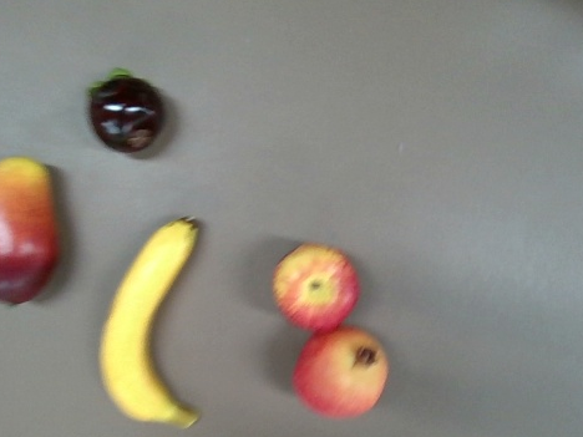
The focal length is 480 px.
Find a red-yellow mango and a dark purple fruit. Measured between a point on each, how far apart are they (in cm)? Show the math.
Red-yellow mango: pixel (15, 228), depth ≈ 37.8 cm
Dark purple fruit: pixel (127, 113), depth ≈ 37.2 cm
Offset in the image plane ≈ 12.6 cm
Depth offset = 37.8 - 37.2 = 0.6 cm
Distance = √(offset in the image plane² + depth offset²) = √(12.6² + 0.6²) = 12.6 cm
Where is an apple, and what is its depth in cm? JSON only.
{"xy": [315, 285], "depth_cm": 38.2}
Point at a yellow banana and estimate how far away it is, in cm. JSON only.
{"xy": [142, 325], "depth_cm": 41.3}
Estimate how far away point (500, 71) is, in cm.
42.4
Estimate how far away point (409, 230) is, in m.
0.442
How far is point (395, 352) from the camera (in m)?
0.457
